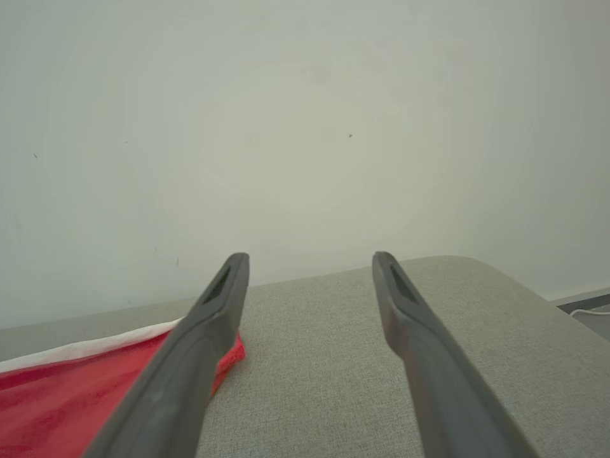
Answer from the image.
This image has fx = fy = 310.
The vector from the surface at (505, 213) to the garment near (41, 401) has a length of 31.7 inches.
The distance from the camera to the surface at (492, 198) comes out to 25.7 inches.
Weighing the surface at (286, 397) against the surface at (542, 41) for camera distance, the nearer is the surface at (286, 397).
